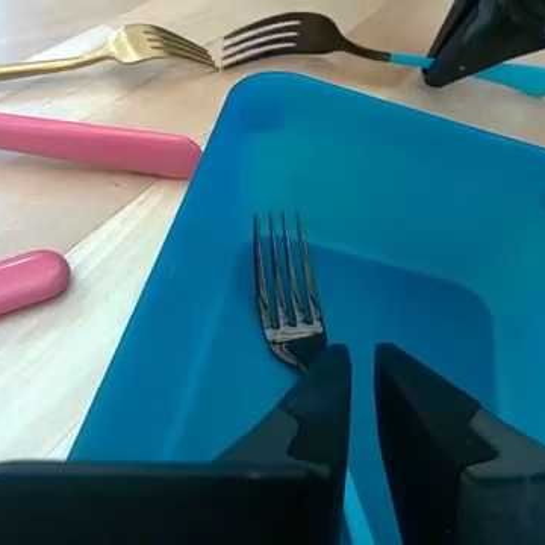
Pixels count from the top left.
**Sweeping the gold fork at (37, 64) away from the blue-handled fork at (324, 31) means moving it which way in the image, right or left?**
left

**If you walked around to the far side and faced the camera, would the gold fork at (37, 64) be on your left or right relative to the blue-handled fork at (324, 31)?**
right

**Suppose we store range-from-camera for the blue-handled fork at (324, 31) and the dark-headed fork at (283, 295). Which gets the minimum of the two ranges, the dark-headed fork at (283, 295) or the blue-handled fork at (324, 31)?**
the dark-headed fork

